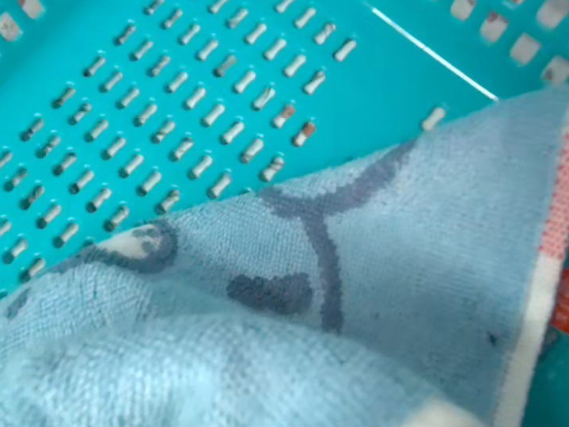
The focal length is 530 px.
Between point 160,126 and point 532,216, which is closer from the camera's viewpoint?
point 532,216

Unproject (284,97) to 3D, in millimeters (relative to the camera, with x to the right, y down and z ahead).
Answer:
(-1, -37, 185)

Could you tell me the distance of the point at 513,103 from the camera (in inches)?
5.69

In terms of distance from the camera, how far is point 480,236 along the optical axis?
0.141 meters

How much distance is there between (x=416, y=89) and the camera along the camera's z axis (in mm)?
185

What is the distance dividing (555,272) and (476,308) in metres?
0.019

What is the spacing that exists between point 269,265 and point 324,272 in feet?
0.051

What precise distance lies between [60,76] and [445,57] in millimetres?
134

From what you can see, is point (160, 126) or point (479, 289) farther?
point (160, 126)

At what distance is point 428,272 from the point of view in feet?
0.474

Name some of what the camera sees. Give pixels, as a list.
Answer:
- blue towel (122,403)

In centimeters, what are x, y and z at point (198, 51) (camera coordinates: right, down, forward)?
(-3.2, -5.4, 19.0)

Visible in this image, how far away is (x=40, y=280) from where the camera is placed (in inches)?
5.55

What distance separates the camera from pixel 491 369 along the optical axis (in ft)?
0.448

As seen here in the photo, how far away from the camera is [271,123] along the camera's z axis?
0.183m

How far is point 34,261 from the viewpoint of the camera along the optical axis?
171 mm

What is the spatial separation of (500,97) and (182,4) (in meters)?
0.113
